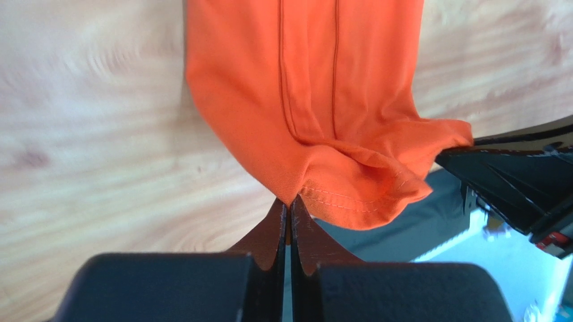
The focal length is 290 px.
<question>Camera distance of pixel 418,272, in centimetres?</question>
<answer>Approx. 3 cm</answer>
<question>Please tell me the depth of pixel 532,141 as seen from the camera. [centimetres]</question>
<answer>Approx. 18 cm</answer>
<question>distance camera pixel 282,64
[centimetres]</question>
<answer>Approx. 22 cm</answer>
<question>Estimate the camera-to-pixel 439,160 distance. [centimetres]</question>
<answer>Approx. 23 cm</answer>
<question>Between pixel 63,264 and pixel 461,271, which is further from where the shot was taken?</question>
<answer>Pixel 63,264</answer>
